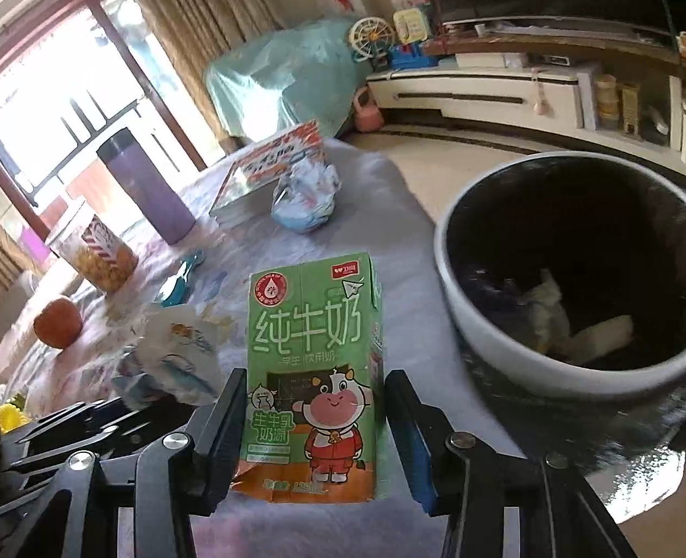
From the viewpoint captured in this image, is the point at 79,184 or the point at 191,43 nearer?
the point at 191,43

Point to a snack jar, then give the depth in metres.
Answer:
[96, 254], 0.387 metres

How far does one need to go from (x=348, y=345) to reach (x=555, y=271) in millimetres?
224

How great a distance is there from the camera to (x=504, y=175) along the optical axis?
0.214 m

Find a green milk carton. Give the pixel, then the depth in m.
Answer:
(317,380), 0.102 m

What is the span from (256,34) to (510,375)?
256.7 cm

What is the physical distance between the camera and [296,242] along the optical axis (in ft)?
0.952

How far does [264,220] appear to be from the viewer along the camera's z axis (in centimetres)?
34.9

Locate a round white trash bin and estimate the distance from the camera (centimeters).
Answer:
(581, 380), 10.0 centimeters

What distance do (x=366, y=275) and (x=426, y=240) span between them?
0.124 meters

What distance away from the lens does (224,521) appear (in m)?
0.134

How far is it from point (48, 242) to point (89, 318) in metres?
0.136

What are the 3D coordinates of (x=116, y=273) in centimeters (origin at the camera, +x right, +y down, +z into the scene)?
(-33.3, -1.2, 41.6)

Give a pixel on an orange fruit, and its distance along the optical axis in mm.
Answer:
(58, 322), 366 mm

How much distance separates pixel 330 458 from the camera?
90 millimetres

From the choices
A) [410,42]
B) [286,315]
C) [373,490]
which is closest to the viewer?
[373,490]

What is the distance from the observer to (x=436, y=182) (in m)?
1.119

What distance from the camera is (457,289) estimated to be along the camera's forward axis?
155mm

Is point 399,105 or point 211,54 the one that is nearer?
point 399,105

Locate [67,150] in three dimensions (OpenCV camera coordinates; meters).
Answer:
(-2.534, -1.250, 2.176)

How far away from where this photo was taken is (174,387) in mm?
147
